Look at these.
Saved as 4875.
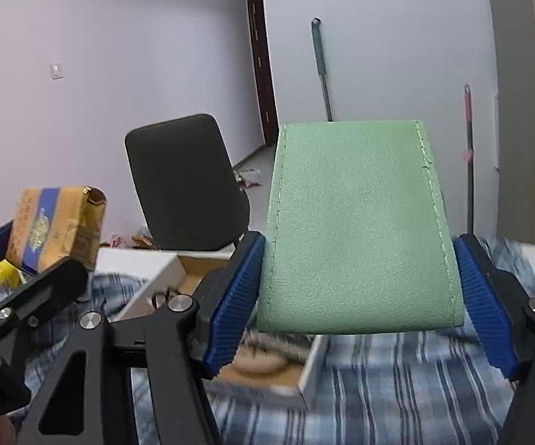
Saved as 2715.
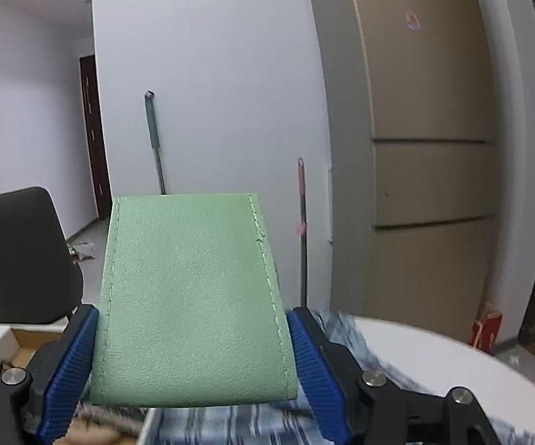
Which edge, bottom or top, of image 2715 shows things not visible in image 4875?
Top

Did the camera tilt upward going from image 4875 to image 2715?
Yes

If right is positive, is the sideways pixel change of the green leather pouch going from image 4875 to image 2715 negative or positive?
Negative

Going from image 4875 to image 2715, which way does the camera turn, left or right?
Right

